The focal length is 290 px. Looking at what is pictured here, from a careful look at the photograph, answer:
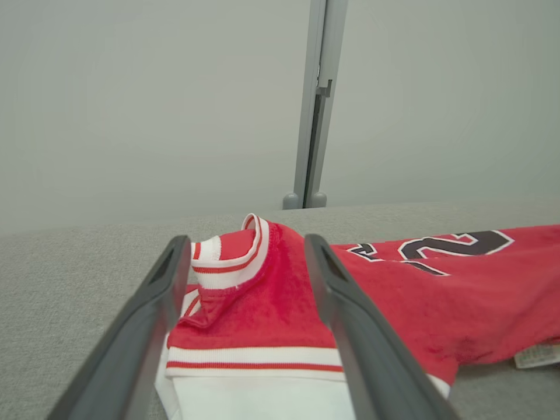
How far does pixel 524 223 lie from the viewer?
39.3 centimetres

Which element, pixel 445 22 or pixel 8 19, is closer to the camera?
pixel 8 19

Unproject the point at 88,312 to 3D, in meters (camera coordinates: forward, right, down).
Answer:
(0.214, -0.154, 0.083)

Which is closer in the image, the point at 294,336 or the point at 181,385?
the point at 181,385

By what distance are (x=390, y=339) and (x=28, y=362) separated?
0.237 metres

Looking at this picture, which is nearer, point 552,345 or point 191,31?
point 552,345

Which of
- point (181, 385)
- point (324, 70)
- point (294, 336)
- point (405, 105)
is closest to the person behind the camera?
point (181, 385)

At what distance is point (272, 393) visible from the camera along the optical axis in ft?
0.489

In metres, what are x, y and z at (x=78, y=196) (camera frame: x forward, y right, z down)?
(0.623, -0.465, -0.033)

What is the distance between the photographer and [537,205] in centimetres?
46.7

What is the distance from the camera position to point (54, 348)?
18.3 cm

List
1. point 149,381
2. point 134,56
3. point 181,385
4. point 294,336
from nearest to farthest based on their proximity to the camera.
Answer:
point 149,381 → point 181,385 → point 294,336 → point 134,56

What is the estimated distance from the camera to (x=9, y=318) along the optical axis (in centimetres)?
20.4

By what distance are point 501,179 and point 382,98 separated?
18.73 inches

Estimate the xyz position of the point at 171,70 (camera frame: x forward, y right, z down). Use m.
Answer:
(0.558, -0.212, -0.276)

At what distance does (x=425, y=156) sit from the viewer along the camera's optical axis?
0.771 metres

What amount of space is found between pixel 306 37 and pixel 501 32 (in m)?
0.445

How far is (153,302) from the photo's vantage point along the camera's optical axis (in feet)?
0.235

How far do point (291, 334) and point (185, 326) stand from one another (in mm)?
67

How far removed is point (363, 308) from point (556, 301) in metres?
0.206

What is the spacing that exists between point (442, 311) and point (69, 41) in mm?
690

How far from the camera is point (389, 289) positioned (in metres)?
0.200

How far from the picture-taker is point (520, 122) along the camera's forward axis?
0.783 metres
